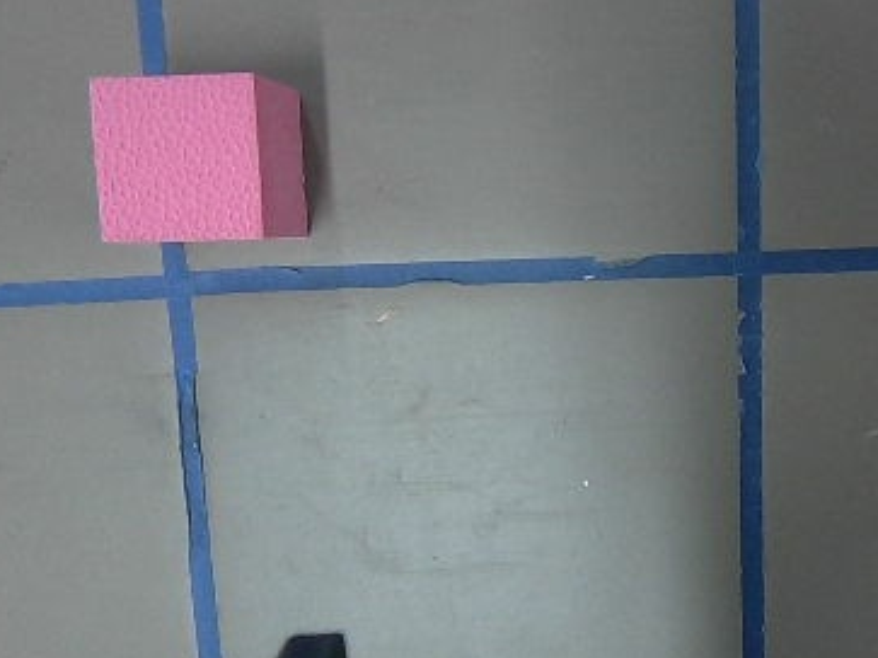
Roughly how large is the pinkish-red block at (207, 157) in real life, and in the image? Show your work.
Actual size ≈ 7.5 cm
Edges: (95, 161), (300, 154)
Size in the image = √((300 - 95)² + (161 - 154)²) = 205 px
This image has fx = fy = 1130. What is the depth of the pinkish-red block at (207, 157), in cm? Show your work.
Depth = focal length · actual size / size in the image = 1130 · 7.5 / 205 = 41.3 cm
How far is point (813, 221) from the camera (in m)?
0.466
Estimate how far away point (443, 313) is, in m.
0.476
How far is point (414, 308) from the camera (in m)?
0.477
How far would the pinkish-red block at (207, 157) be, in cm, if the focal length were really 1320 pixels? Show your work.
Depth = focal length · actual size / size in the image = 1320 · 7.5 / 205 = 48.3 cm
